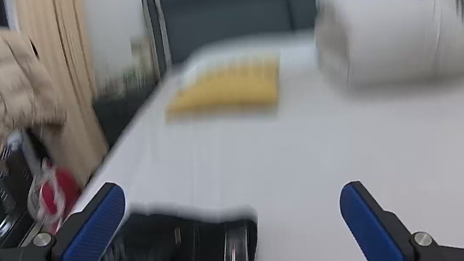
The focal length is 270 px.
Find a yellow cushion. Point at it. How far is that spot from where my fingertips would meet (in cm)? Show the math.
Where the fingertips would meet: at (234, 178), depth ≈ 12.9 cm
Yellow cushion: at (241, 85), depth ≈ 90.2 cm
Forward = object depth - fingertip depth = 90.2 - 12.9 = 77.3 cm
Right of the fingertips ≈ 3.0 cm
Down from the fingertips ≈ -10.1 cm
Distance = √(forward² + right² + down²) = √(77.3² + 3.0² + (-10.1)²) = 78.0 cm
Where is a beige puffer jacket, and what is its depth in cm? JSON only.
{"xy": [12, 94], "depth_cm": 96.0}
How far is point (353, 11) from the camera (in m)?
0.738
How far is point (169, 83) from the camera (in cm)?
147.7
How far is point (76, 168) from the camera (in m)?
1.512
